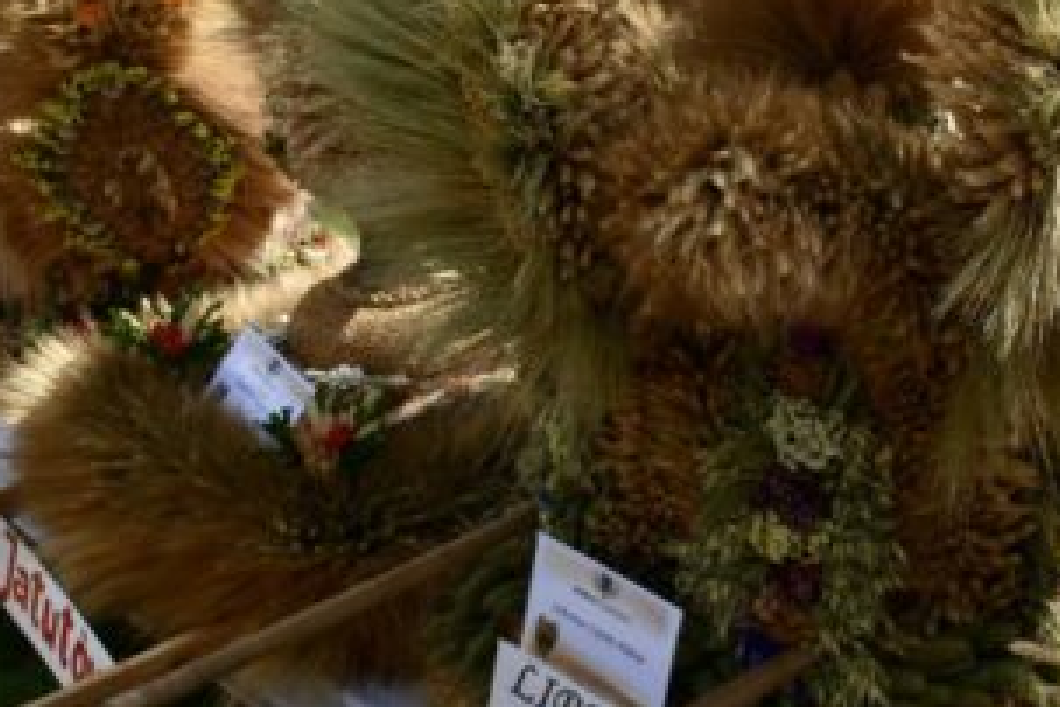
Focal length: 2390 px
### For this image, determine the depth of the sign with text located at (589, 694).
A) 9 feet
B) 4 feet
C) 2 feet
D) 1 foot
A)

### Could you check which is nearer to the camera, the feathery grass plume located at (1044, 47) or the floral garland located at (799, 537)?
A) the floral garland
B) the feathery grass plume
B)

